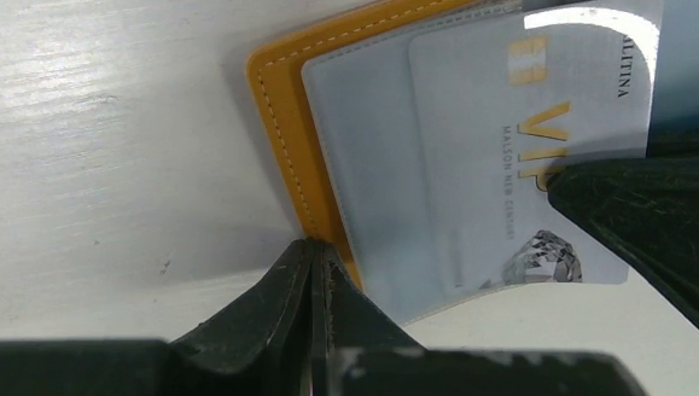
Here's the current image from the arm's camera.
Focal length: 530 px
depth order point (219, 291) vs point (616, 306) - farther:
Point (616, 306)
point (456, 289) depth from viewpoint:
16 centimeters
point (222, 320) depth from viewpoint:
9 centimeters
